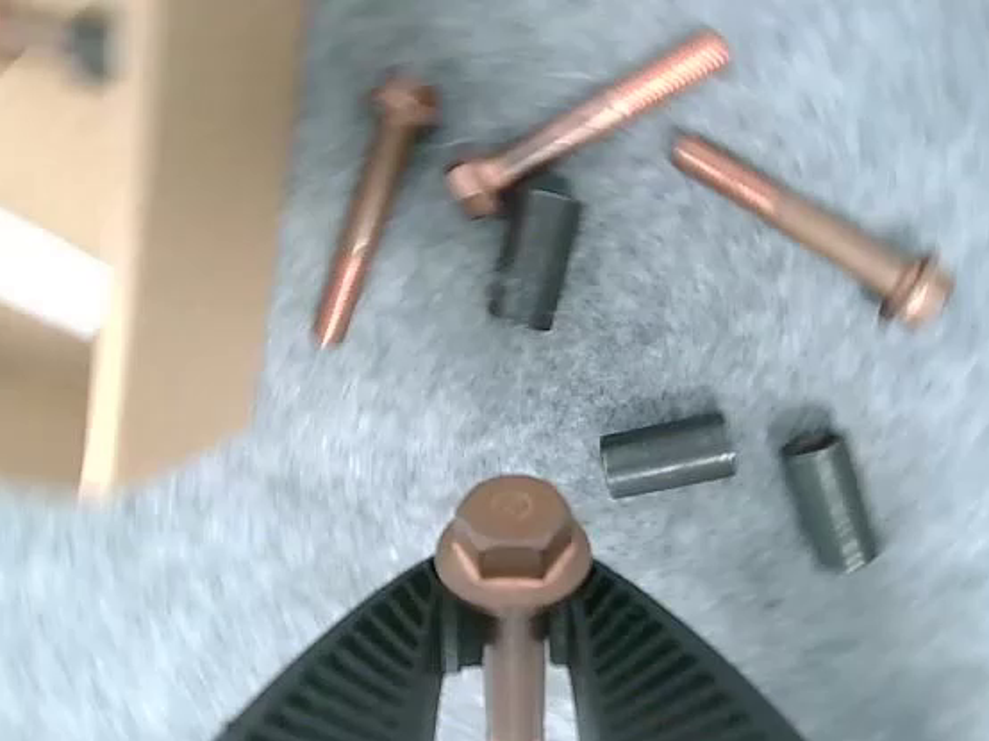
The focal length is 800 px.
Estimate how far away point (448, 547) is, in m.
0.110
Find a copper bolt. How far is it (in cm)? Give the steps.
Position in the image: (475, 179)
Edge pixels: (457, 198), (728, 51)
Size in the image = sqrt((728 - 457)^2 + (198 - 51)^2) = 308 px
Real size: about 7.4 cm
Distance = focal length * real size / size in the image = 800 * 7.4 / 308 = 19.2 cm
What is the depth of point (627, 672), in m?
0.094
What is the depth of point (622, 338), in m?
0.220
